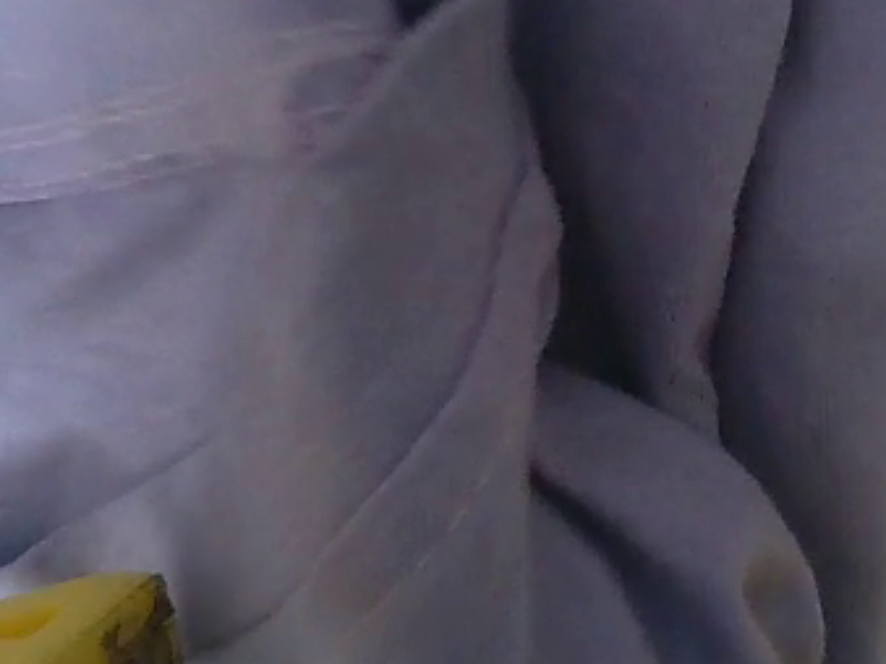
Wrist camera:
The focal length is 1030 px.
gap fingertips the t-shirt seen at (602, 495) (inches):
0.5
